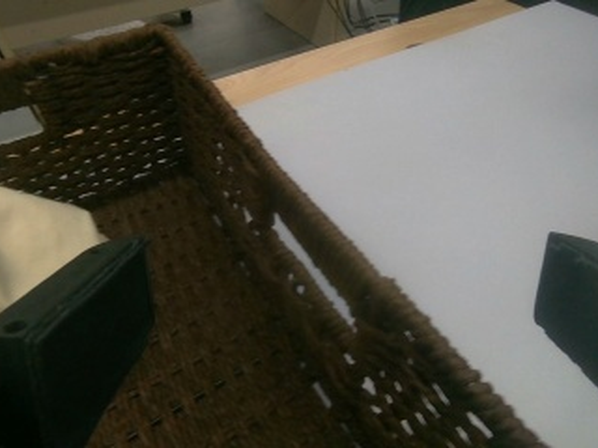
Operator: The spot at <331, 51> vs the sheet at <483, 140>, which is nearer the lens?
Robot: The sheet at <483, 140>.
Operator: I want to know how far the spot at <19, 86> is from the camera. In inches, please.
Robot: 9.3 inches.
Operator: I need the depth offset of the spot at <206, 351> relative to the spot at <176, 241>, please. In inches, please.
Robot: -2.1 inches.
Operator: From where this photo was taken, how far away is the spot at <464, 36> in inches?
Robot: 21.1 inches.
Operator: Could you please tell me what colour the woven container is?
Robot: The woven container is brown.
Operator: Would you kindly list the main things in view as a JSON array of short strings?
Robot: ["woven basket", "cream-coloured item", "white surface covering", "wooden table edge", "two dark gripper fingers", "cables"]
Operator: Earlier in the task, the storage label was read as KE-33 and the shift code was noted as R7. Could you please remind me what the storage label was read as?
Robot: It was KE-33.
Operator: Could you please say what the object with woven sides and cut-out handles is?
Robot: It is a basket.
